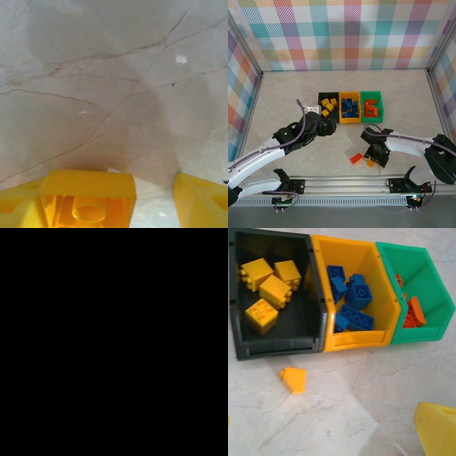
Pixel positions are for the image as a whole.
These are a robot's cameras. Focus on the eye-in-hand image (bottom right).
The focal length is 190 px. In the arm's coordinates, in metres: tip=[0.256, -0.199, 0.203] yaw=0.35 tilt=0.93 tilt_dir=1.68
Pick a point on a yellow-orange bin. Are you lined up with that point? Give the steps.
Yellow-orange bin: at (360, 341)
Spot straight below the gripper: (278, 423)
Gap right in the picture ≈ 0.112 m
Gap up in the picture ≈ 0.119 m
Picture right, in the arm's axes = (cos(yaw), sin(yaw)) = (cos(0.35), sin(0.35)) = (0.939, 0.343)
Picture up, in the arm's axes = (-sin(yaw), cos(yaw)) = (-0.343, 0.939)
Move = gap right * picture right + gap up * picture up = 0.112 * (0.939, 0.343) + 0.119 * (-0.343, 0.939) = (0.064, 0.150) m
New position = tip + move = (0.256, -0.199) + (0.064, 0.150) = (0.320, -0.049) m
Length of the move = sqrt(0.064^2 + 0.150^2) = 0.163 m
Lined up (within 0.02 m)? 0.163 >= 0.02, so no
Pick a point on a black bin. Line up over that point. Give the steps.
Black bin: at (279, 347)
Spot straight below the gripper: (278, 423)
Gap right in the picture ≈ -0.012 m
Gap up in the picture ≈ 0.095 m
Picture right, in the arm's axes = (cos(yaw), sin(yaw)) = (cos(0.35), sin(0.35)) = (0.939, 0.343)
Picture up, in the arm's axes = (-sin(yaw), cos(yaw)) = (-0.343, 0.939)
Move = gap right * picture right + gap up * picture up = -0.012 * (0.939, 0.343) + 0.095 * (-0.343, 0.939) = (-0.044, 0.085) m
New position = tip + move = (0.256, -0.199) + (-0.044, 0.085) = (0.212, -0.114) m
Length of the move = sqrt((-0.044)^2 + 0.085^2) = 0.096 m
Lined up already (within 0.02 m)? 0.096 >= 0.02, so no
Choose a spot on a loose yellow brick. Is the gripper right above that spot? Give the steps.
Loose yellow brick: at (293, 379)
Spot straight below the gripper: (278, 423)
Gap right in the picture ≈ 0.011 m
Gap up in the picture ≈ 0.054 m
Picture right, in the arm's axes = (cos(yaw), sin(yaw)) = (cos(0.35), sin(0.35)) = (0.939, 0.343)
Picture up, in the arm's axes = (-sin(yaw), cos(yaw)) = (-0.343, 0.939)
Move = gap right * picture right + gap up * picture up = 0.011 * (0.939, 0.343) + 0.054 * (-0.343, 0.939) = (-0.008, 0.054) m
New position = tip + move = (0.256, -0.199) + (-0.008, 0.054) = (0.248, -0.145) m
Length of the move = sqrt((-0.008)^2 + 0.054^2) = 0.055 m
Lined up (within 0.02 m)? 0.055 >= 0.02, so no
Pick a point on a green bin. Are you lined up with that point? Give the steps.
Green bin: at (417, 335)
Spot straight below the gripper: (278, 423)
Gap right in the picture ≈ 0.224 m
Gap up in the picture ≈ 0.143 m
Picture right, in the arm's axes = (cos(yaw), sin(yaw)) = (cos(0.35), sin(0.35)) = (0.939, 0.343)
Picture up, in the arm's axes = (-sin(yaw), cos(yaw)) = (-0.343, 0.939)
Move = gap right * picture right + gap up * picture up = 0.224 * (0.939, 0.343) + 0.143 * (-0.343, 0.939) = (0.161, 0.211) m
New position = tip + move = (0.256, -0.199) + (0.161, 0.211) = (0.417, 0.012) m
Length of the move = sqrt(0.161^2 + 0.211^2) = 0.265 m
Lined up (within 0.02 m)? 0.265 >= 0.02, so no
